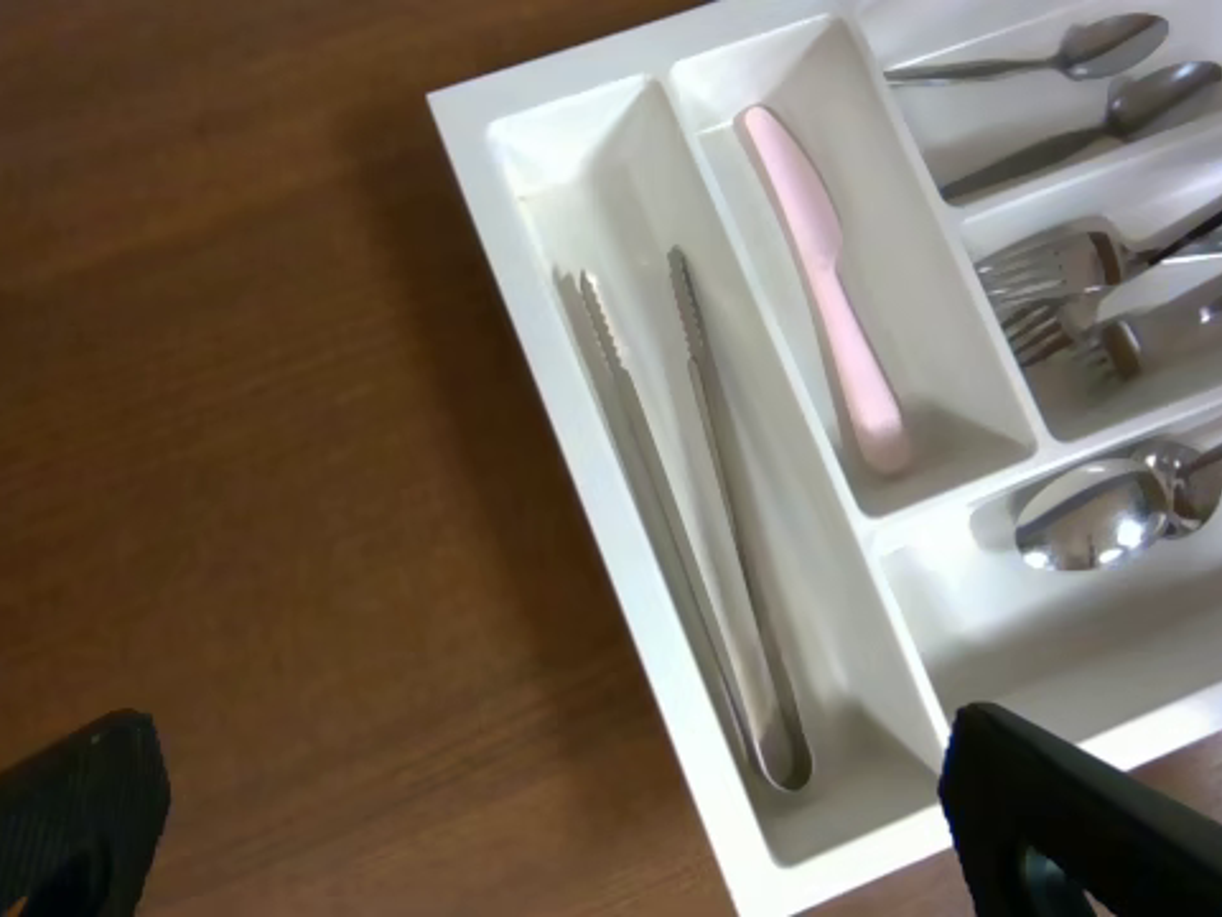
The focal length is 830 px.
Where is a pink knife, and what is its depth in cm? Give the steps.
Position in the image: (798, 192)
Edges: (762, 108), (900, 470)
Span in the image = √((900 - 762)² + (470 - 108)²) = 387 px
Real span ≈ 17.3 cm
Depth = focal length × real span / span in the image = 830 × 17.3 / 387 = 37.1 cm
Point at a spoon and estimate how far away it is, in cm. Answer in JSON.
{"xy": [1154, 103], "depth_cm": 38.0}
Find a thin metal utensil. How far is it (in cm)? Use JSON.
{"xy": [757, 691], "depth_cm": 34.1}
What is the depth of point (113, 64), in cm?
37.8
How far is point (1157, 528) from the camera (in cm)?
34.4
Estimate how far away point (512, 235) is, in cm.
32.0
